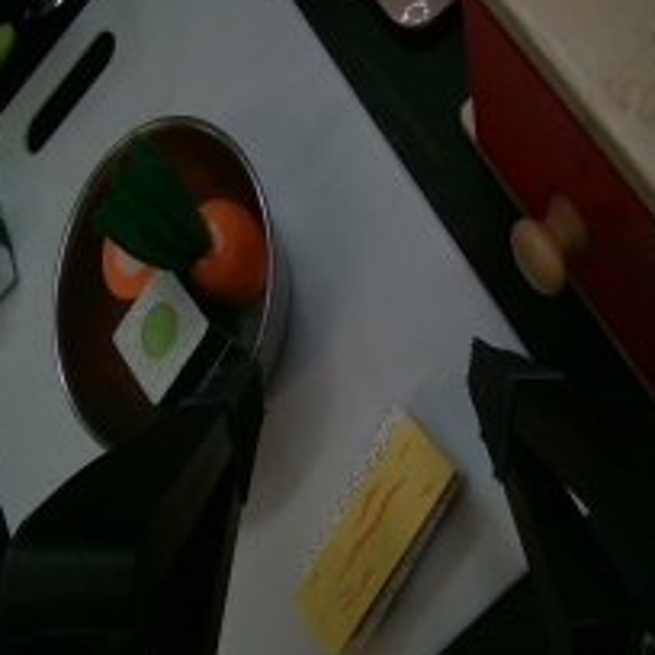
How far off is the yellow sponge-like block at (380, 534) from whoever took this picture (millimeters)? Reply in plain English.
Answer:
The yellow sponge-like block at (380, 534) appears at a camera distance of 195 mm.
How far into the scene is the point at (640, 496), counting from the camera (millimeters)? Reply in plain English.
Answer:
Judging by eye, the point at (640, 496) is 74 mm from the camera.
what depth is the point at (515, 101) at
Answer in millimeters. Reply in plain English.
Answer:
Relative to the camera, the point at (515, 101) sits at a depth of 161 mm.
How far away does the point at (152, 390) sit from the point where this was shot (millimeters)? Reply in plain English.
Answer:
The point at (152, 390) sits 221 mm from the camera.
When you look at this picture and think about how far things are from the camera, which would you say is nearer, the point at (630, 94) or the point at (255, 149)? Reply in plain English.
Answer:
Checking the point at (630, 94) against the point at (255, 149), the one with less depth is the point at (630, 94).
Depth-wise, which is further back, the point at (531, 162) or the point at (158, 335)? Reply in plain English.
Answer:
Looking at the point at (531, 162) and the point at (158, 335), the one further back is the point at (158, 335).
